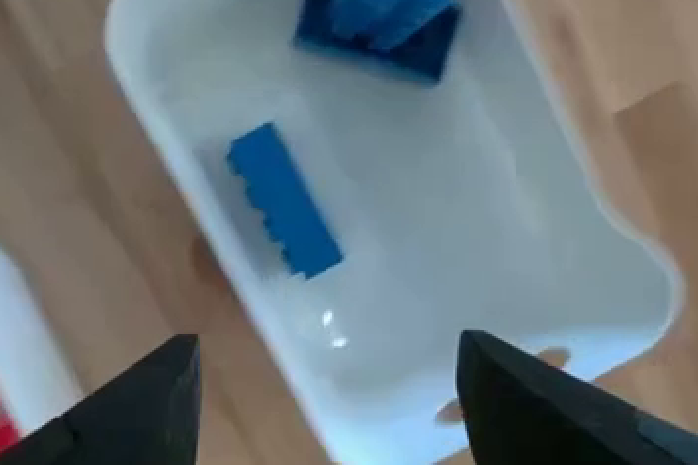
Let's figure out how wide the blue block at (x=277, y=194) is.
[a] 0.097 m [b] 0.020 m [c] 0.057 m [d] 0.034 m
[b] 0.020 m
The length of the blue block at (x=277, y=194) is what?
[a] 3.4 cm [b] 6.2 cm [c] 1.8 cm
[b] 6.2 cm
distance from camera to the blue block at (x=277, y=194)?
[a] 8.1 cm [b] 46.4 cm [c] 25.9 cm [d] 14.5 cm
[c] 25.9 cm
